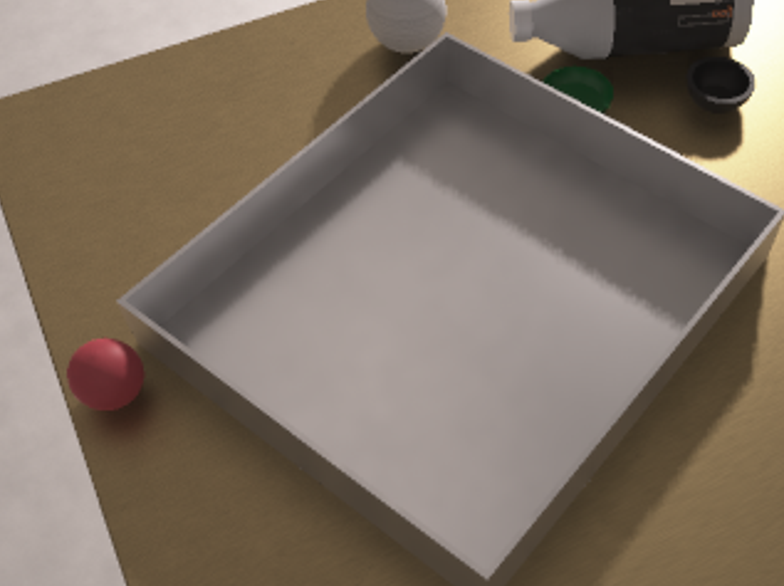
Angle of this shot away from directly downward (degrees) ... 37
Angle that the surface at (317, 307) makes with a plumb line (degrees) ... 90
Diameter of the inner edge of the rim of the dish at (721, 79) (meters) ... 0.04
